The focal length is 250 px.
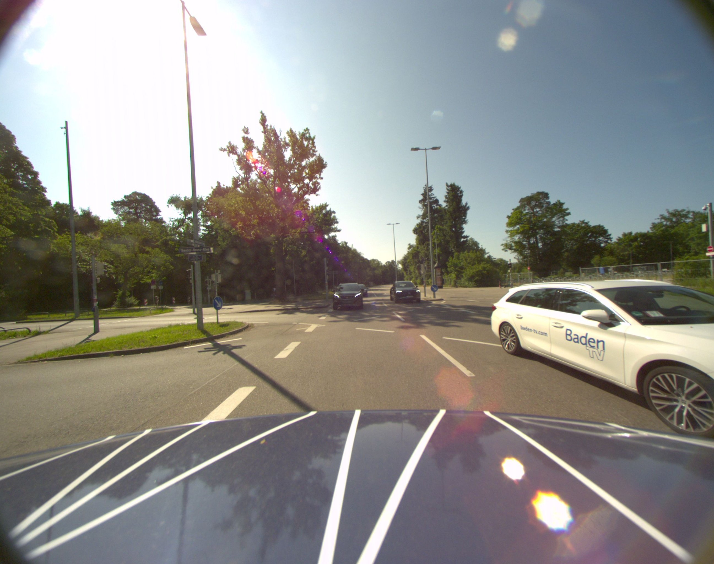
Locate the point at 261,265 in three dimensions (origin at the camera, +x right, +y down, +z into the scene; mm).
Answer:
(-13570, -2761, 34900)

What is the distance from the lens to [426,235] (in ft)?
256

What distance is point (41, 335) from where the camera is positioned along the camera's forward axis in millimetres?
11788

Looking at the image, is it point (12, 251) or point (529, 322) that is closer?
point (529, 322)

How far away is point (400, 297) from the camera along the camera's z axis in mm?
18461

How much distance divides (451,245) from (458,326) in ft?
180

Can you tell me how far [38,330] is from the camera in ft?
46.6

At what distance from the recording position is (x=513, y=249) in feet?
221

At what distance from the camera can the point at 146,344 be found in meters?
7.82

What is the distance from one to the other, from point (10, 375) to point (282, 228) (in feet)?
64.0

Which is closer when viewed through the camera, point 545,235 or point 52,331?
point 52,331

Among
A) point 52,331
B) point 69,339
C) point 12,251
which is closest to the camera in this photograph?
point 69,339

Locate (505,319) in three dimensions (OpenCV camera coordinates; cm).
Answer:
(294, 69, 501)

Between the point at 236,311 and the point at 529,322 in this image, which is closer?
the point at 529,322

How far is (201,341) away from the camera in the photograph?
7.81 metres

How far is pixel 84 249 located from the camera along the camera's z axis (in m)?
34.3

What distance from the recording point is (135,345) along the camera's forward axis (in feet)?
25.1

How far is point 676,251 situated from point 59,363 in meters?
132

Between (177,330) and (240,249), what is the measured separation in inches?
1409

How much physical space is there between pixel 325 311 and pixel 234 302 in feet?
75.3

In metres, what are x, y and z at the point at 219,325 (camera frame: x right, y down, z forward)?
(-6.12, 1.80, 11.08)

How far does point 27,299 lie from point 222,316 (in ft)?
90.1

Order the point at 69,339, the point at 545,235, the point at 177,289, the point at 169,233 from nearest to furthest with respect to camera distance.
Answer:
1. the point at 69,339
2. the point at 177,289
3. the point at 169,233
4. the point at 545,235
